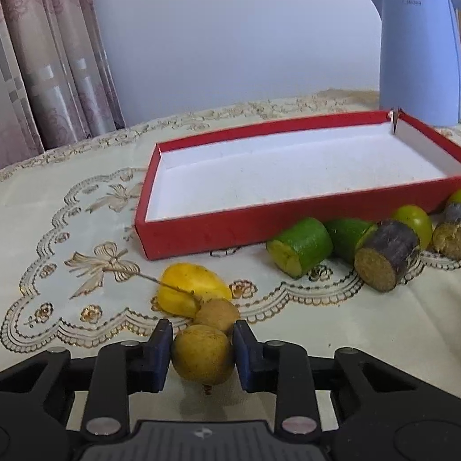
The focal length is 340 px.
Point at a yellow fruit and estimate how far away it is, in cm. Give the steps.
Pixel: (193, 278)
Edge pixels: (190, 317), (199, 265)
Span in the image = sqrt((199 - 190)^2 + (317 - 265)^2) = 53 px
Actual span: about 3.4 cm
Depth = focal length * actual span / span in the image = 340 * 3.4 / 53 = 21.8 cm
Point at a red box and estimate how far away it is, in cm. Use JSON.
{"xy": [201, 177], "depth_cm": 35.8}
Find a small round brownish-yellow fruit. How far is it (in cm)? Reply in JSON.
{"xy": [203, 356], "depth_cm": 13.4}
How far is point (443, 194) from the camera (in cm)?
22.2
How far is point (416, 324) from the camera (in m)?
0.165
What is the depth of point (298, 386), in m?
0.077
